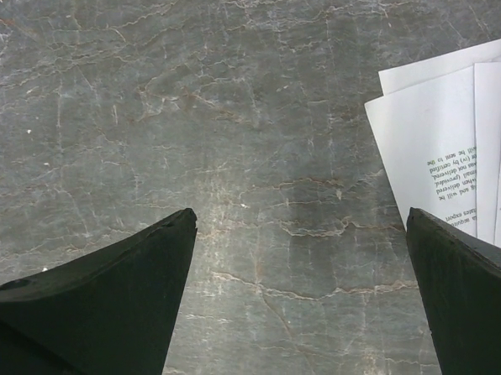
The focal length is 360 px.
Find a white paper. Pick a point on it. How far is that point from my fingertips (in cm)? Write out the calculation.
Where the fingertips would meet: at (299, 216), depth ≈ 14.9 cm
White paper: at (421, 121), depth ≈ 21.5 cm
Forward = object depth - fingertip depth = 21.5 - 14.9 = 6.6 cm
Right of the fingertips ≈ 7.2 cm
Down from the fingertips ≈ -4.9 cm
Distance = sqrt(forward^2 + right^2 + down^2) = sqrt(6.6^2 + 7.2^2 + (-4.9)^2) = 10.9 cm
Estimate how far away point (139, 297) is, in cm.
9.9
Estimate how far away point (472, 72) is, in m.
0.211
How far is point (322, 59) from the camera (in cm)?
22.2
